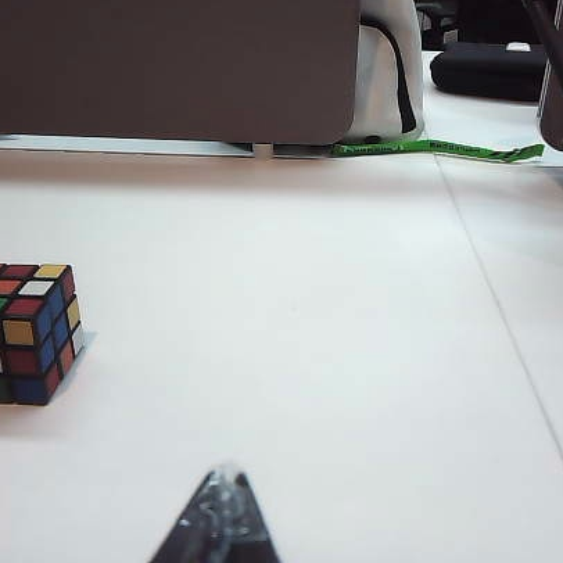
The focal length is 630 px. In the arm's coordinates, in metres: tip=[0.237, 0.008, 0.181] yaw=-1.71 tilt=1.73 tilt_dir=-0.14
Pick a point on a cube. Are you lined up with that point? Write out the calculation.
Cube: at (7, 334)
Where the gripper would land, going straight down: below the image
Gap right in the image ~ -0.142 m
Gap up in the image ~ 0.209 m
Image right, in the arm's axes = (cos(yaw), sin(yaw)) = (cos(-1.71), sin(-1.71)) = (-0.139, -0.990)
Image up, in the arm's axes = (-sin(yaw), cos(yaw)) = (0.990, -0.139)
Move = gap right * image right + gap up * image up = -0.142 * (-0.139, -0.990) + 0.209 * (0.990, -0.139) = (0.227, 0.112) m
New position = tip + move = (0.237, 0.008) + (0.227, 0.112) = (0.464, 0.120) m
Distance to move = sqrt(0.227**2 + 0.112**2) = 0.253 m
Lined up (within 0.02 m)? 0.253 >= 0.02, so no
